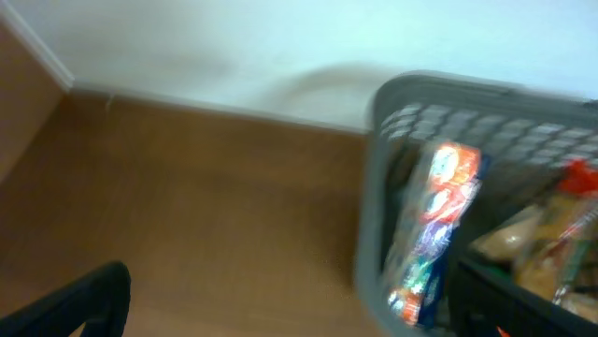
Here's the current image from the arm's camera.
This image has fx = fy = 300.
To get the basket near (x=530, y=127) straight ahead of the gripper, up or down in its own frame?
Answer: It's down in the gripper's frame.
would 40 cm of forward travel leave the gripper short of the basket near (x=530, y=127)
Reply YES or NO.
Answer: NO
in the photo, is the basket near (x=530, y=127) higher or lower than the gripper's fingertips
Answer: In the photo, the basket near (x=530, y=127) appears higher than the gripper's fingertips.
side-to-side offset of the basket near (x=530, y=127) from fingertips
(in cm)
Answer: Estimate: 30.2 cm right.
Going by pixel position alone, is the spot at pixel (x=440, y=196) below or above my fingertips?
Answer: The spot at pixel (x=440, y=196) appears above the fingertips in the 2D image.
